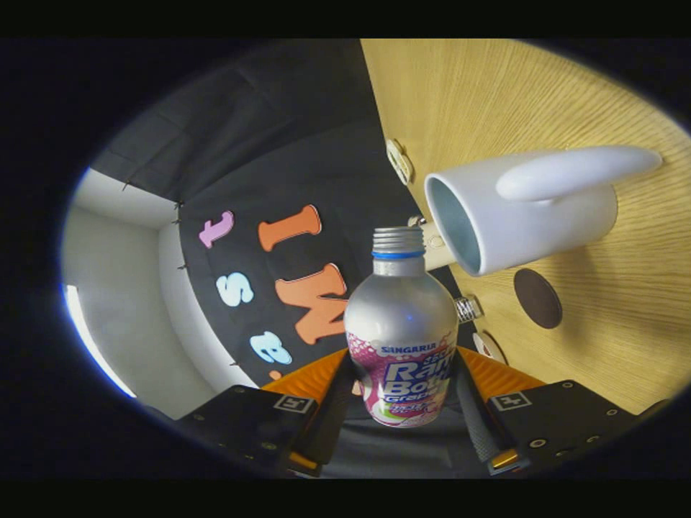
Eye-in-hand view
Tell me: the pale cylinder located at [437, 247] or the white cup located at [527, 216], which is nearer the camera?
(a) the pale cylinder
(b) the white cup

b

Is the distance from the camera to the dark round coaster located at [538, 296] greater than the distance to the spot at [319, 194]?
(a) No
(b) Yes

a

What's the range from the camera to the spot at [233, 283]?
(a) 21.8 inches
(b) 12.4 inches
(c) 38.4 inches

c

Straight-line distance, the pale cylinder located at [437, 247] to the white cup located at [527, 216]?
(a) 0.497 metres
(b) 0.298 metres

b

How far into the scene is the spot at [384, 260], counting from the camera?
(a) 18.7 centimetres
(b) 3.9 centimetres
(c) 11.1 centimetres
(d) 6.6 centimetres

c

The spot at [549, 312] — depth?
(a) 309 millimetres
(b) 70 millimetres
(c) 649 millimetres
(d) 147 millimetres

d

